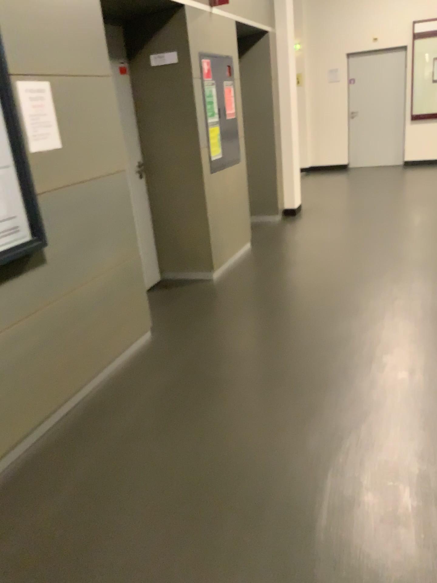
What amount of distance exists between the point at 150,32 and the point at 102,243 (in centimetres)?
186

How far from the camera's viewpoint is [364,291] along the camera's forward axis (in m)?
3.59

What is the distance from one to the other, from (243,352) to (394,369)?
848 millimetres

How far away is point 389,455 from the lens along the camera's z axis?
77.8 inches

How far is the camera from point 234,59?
4414 millimetres

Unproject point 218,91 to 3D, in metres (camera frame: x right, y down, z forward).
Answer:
(0.01, -1.67, 4.22)

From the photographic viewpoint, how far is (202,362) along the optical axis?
2.87 metres

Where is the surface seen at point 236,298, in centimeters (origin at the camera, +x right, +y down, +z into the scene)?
(15, 10, 374)

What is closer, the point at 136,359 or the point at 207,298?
the point at 136,359

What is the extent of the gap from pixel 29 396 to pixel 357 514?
147 cm

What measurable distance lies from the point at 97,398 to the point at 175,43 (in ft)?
8.49

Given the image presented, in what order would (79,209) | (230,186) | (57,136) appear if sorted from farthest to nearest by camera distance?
(230,186) → (79,209) → (57,136)

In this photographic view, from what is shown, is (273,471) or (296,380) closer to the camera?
(273,471)

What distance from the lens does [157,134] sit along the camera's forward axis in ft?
12.8

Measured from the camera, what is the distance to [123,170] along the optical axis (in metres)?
2.91

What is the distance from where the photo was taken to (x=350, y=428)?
216cm

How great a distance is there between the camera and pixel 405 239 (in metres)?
4.69

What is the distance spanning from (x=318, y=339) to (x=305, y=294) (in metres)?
0.74

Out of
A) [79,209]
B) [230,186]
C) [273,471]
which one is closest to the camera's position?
[273,471]

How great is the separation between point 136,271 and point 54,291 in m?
0.73

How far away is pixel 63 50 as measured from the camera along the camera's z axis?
235cm

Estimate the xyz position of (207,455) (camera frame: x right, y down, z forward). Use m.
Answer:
(-0.04, 0.73, 2.09)
